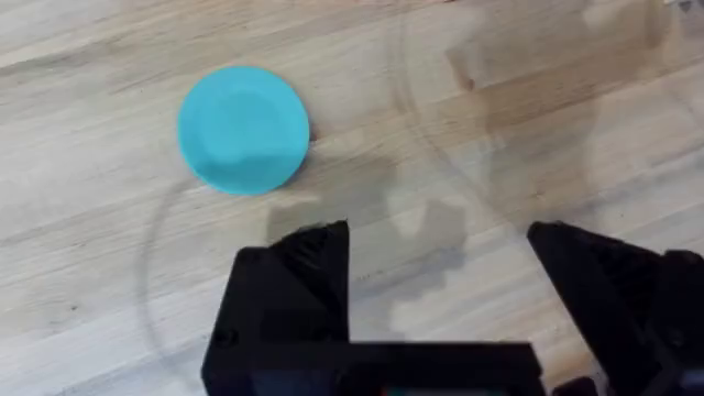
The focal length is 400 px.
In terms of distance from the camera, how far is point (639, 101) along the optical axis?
42.7 centimetres

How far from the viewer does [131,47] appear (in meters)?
0.353

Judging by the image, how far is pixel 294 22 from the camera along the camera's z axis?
1.225 feet

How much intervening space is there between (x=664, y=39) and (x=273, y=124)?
428mm

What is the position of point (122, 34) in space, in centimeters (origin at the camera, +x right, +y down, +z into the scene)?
(-19.9, -14.7, 35.2)

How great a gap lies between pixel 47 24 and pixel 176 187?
0.174m

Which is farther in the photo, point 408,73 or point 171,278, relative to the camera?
point 408,73

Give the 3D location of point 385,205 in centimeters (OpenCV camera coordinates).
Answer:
(3.6, 0.3, 38.8)

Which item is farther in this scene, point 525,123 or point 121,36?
point 525,123

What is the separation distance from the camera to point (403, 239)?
0.390 meters

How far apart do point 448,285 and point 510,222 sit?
0.091 meters

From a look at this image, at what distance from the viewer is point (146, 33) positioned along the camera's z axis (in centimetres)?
35.5

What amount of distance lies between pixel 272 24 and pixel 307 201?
167mm

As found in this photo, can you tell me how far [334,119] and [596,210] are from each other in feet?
0.952

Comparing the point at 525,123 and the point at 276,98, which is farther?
the point at 525,123

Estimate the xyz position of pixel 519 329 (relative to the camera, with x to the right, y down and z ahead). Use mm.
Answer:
(175, 130, 409)

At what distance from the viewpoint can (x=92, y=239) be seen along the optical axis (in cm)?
34.9

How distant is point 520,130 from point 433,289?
0.604ft

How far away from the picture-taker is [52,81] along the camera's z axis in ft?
1.127

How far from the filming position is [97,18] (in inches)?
13.72

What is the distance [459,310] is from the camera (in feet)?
1.311
